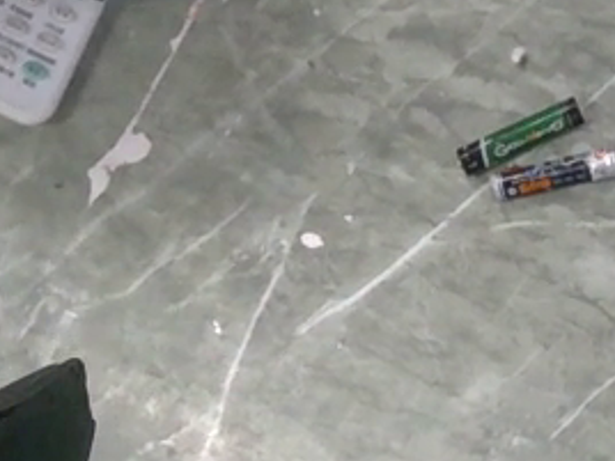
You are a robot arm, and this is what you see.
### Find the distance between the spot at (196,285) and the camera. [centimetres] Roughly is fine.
36 centimetres

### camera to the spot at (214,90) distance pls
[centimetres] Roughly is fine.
37 centimetres

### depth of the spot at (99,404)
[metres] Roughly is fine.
0.37 metres

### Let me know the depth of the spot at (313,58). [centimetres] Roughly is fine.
36 centimetres

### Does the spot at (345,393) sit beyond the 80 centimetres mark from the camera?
no

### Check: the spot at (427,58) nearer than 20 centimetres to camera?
no

